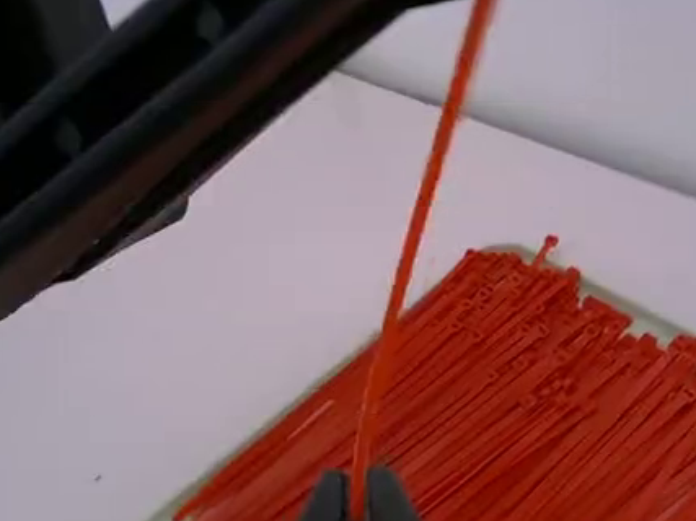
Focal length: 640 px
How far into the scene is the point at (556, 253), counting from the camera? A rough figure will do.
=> 51 centimetres.
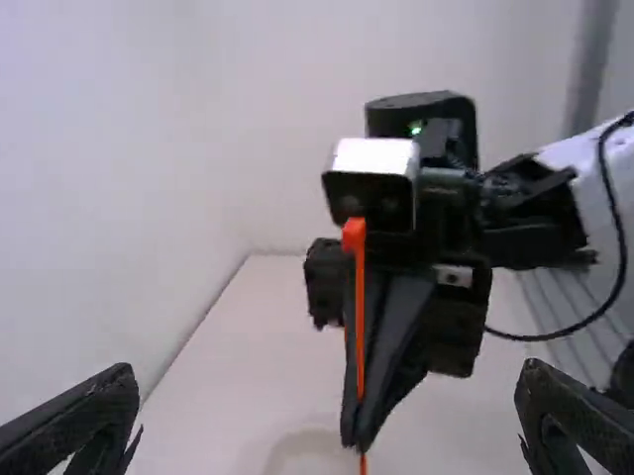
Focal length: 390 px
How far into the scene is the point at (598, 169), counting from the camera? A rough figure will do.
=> 26 centimetres.
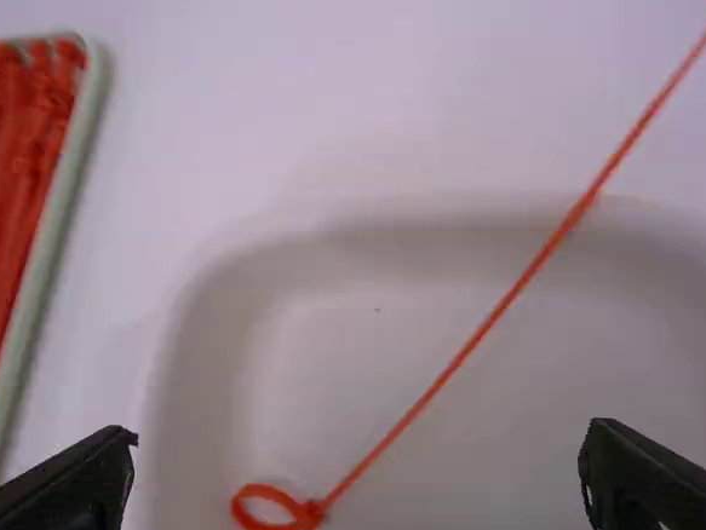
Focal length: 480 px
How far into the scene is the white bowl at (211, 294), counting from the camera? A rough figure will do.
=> 17 centimetres.
